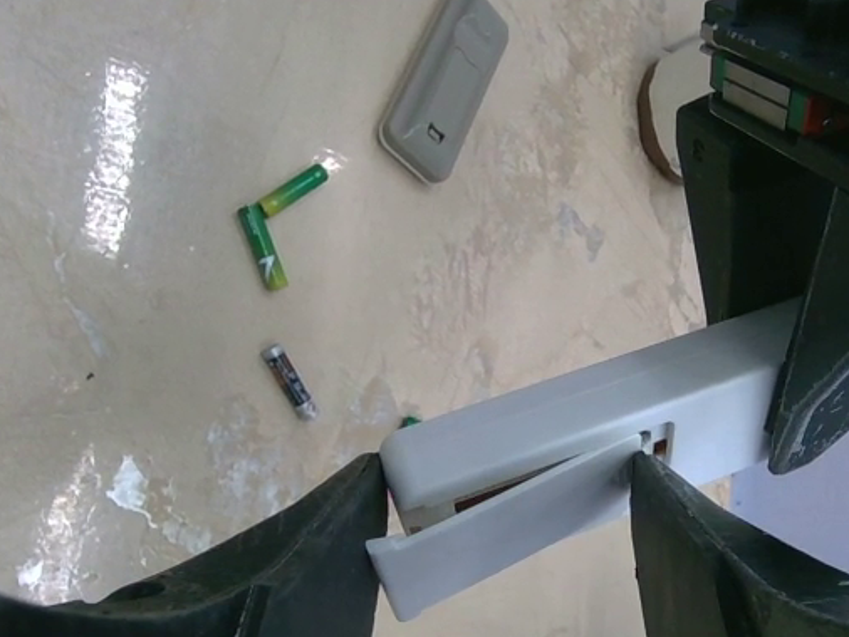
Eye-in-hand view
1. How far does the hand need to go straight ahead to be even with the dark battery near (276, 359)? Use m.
About 0.14 metres
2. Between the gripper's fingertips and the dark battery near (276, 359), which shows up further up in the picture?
The dark battery near (276, 359)
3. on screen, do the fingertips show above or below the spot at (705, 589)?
Above
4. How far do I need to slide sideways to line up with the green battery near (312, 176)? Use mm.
Left: 105 millimetres
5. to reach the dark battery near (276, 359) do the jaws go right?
No
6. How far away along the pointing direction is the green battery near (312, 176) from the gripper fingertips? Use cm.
About 22 centimetres
